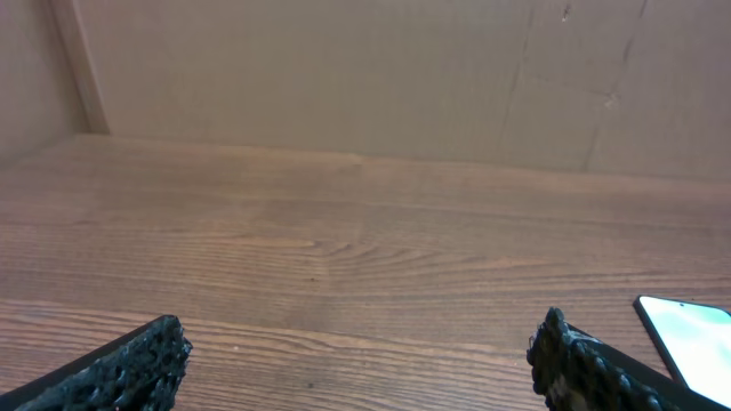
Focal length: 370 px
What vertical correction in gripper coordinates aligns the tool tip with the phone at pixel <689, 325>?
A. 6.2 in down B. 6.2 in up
A
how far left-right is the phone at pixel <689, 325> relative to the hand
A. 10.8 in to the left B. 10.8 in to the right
B
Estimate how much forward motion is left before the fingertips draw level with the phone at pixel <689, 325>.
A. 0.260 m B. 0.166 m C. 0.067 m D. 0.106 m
B
